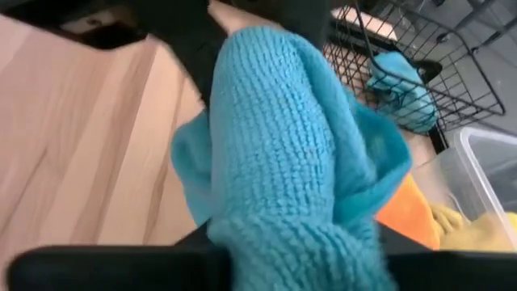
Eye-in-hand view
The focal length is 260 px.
- How far apart sideways are the gripper tips and the orange towel at x=405, y=214, and in what direction, in metres?
- Right 0.119 m.
- distance from fingertips to the blue towel at x=299, y=168, in metres?
- About 0.047 m.
- What's the approach-axis offset to the orange towel at x=405, y=214 from the fingertips, in metres?
- About 0.101 m.
